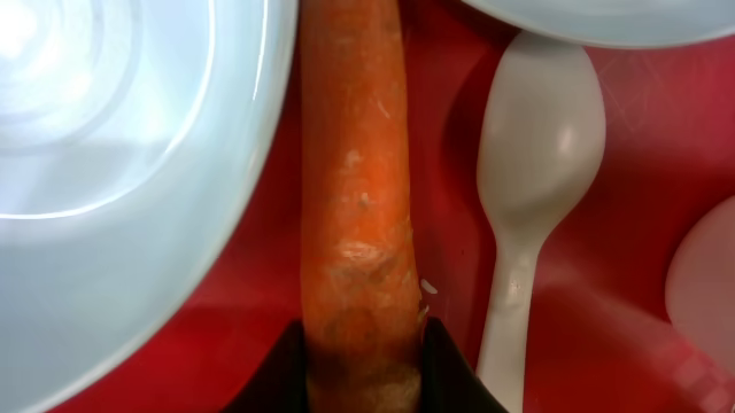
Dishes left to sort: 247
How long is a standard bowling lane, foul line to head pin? 60 feet, about 18.3 metres
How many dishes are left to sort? 247 dishes
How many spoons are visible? There is one spoon in view.
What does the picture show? It shows a close-up of a carrot-like orange object at a gripper, with a white spoon and pale dishware on a red surface.
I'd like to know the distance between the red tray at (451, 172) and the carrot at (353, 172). 1.4 in
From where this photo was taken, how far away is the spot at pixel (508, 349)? 4.4 in
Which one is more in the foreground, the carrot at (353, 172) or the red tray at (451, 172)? The carrot
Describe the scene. A long orange object that looks like a carrot runs down the middle, with its lower end between dark gripper tips. A pale, round plate-like item is on the left, and a white spoon lies to the right on a red surface. Parts of other pale, rounded items show at the top right and right edge.
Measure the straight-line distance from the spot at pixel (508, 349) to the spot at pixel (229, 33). 4.4 in
